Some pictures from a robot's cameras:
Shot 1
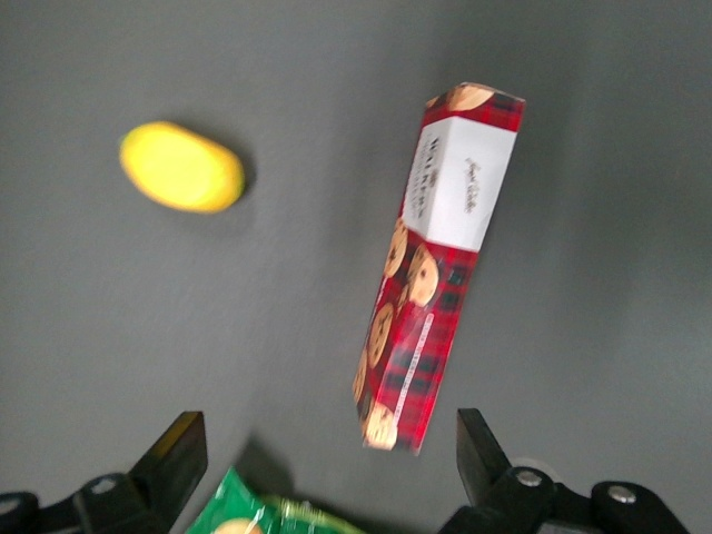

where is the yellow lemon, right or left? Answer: Left.
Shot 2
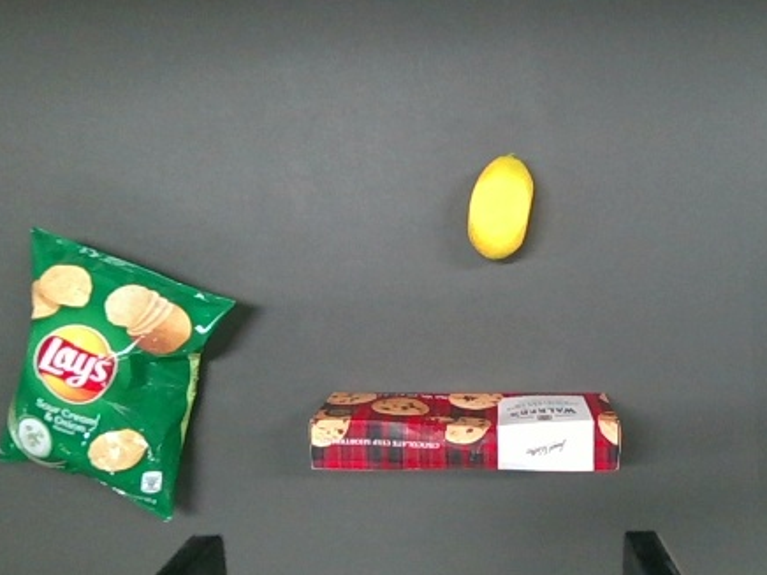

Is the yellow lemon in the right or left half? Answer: Right.
